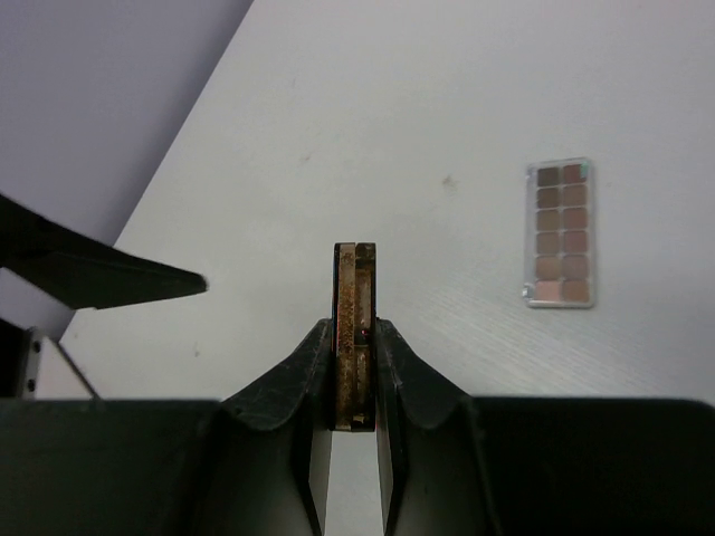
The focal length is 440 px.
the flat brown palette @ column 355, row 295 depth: 133 mm
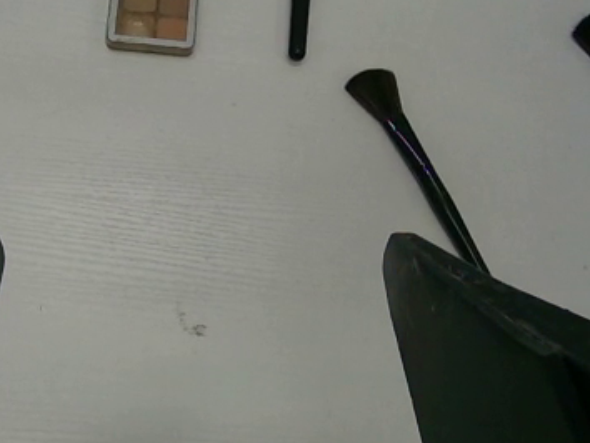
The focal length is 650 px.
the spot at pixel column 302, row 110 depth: 382 mm
